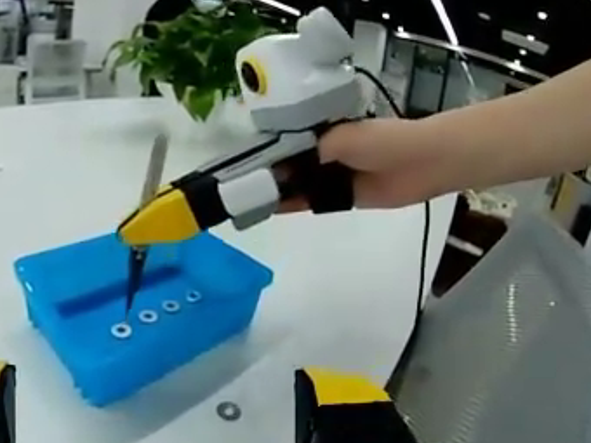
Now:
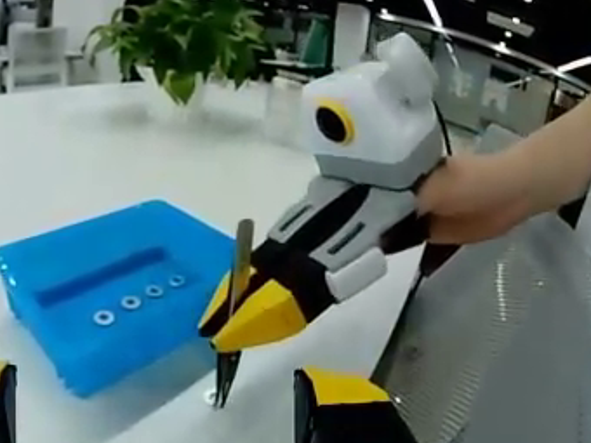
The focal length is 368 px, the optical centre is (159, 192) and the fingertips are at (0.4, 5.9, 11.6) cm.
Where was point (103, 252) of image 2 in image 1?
[121, 266]
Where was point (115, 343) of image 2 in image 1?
[132, 355]
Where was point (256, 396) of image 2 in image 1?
[267, 410]
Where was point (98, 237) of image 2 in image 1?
[117, 250]
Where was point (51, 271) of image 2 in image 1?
[70, 283]
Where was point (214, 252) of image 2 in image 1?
[231, 270]
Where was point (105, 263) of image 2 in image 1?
[123, 276]
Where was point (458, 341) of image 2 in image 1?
[467, 361]
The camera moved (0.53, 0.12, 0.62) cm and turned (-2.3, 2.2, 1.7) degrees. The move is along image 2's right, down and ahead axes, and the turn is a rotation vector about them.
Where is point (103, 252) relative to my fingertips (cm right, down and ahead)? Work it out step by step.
In image 1: (121, 266)
Lens distortion: small
Without the rotation = (121, 266) rotated by (2.3, -2.2, -1.7) degrees = (109, 252)
Parallax in x = 109 - 103 = 6 px, too small to triangulate
Estimated depth ≈ 31.5 cm
Right of the camera ≈ -4.9 cm
Down from the camera ≈ 5.3 cm
From the fingertips = (right, down, depth) - fingertips = (-4.9, 5.3, 31.5) - (0.4, 5.9, 11.6) = (-5.3, -0.6, 19.9) cm
Would the fingertips close on that exact spot? no
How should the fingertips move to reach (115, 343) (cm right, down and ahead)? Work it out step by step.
In image 1: (132, 355)
Lens distortion: too large to triangulate
Estimated depth ≈ 19.8 cm
Right of the camera ≈ -2.5 cm
Down from the camera ≈ 8.7 cm
From the fingertips = (right, down, depth) - fingertips = (-2.5, 8.7, 19.8) - (0.4, 5.9, 11.6) = (-2.9, 2.8, 8.2) cm
Would the fingertips close on that exact spot? no
